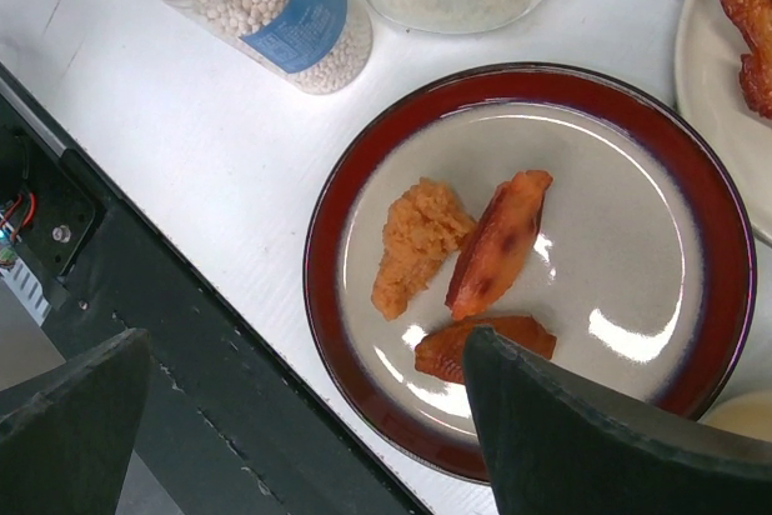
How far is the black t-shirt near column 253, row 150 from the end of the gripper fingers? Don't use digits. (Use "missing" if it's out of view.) missing
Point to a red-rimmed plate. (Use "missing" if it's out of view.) column 643, row 259
